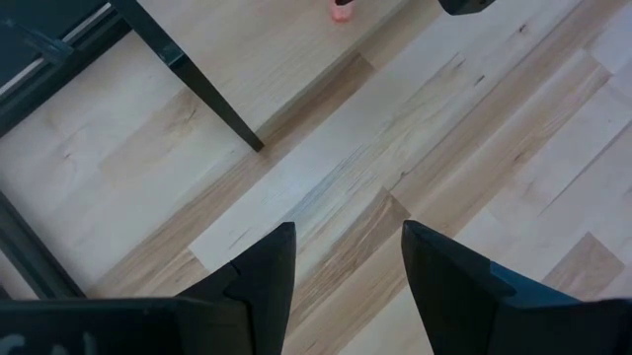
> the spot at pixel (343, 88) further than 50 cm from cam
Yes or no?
no
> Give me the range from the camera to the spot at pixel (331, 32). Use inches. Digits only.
11.9
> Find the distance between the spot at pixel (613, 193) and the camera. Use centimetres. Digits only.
31.8
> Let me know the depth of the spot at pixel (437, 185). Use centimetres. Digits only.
32.3
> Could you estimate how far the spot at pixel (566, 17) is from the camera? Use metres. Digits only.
0.347
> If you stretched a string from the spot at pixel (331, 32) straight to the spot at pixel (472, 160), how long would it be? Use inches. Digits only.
7.5
